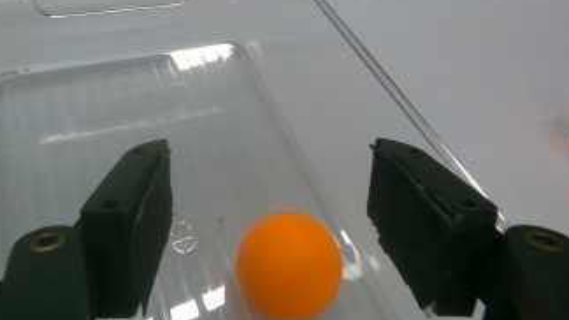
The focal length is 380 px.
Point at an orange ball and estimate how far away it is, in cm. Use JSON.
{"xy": [288, 262], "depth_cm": 14.2}
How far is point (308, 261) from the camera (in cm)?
14.2
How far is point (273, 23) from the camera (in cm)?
28.6
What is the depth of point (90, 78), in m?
0.23
